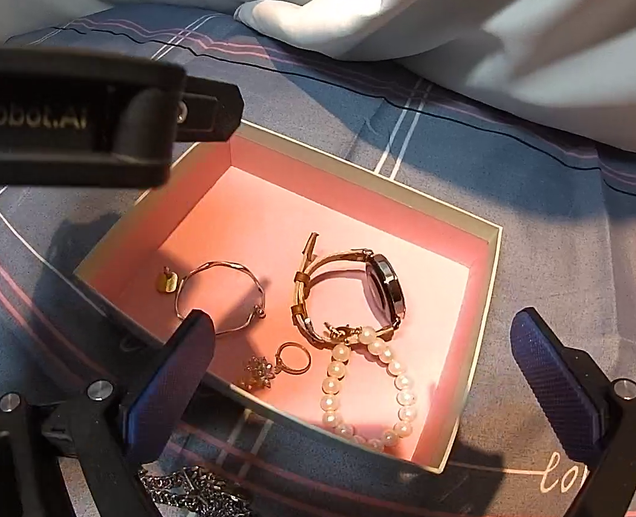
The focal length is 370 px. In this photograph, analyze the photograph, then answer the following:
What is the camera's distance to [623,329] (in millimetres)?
196

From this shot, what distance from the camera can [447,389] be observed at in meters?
0.183

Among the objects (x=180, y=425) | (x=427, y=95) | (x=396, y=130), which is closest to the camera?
(x=180, y=425)

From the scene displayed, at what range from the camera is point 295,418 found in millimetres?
145

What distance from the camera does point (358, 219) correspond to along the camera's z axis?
0.851 feet

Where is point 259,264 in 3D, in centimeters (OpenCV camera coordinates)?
(-3.8, 0.4, 23.9)

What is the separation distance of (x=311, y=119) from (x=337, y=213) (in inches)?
4.15

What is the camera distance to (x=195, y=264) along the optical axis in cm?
23.4

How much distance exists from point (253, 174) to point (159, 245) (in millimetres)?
90

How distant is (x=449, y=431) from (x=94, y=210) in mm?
272

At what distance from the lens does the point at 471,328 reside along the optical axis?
7.44 inches

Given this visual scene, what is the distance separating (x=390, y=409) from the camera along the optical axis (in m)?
0.195

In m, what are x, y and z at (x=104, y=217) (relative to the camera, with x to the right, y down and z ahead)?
(-0.160, -0.024, 0.244)

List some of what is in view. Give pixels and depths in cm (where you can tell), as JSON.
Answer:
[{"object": "pink-lined box", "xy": [485, 292], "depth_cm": 18.8}, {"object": "thin bangle", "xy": [222, 297]}, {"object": "silver chain", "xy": [222, 510]}, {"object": "small gold stud", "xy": [168, 282], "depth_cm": 22.3}, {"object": "watch", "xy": [355, 295], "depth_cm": 23.2}, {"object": "flower charm", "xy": [280, 366], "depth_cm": 20.4}]

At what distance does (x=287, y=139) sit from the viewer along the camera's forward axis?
0.761 ft

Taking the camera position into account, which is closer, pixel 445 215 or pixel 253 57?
pixel 445 215

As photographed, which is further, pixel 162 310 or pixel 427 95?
pixel 427 95
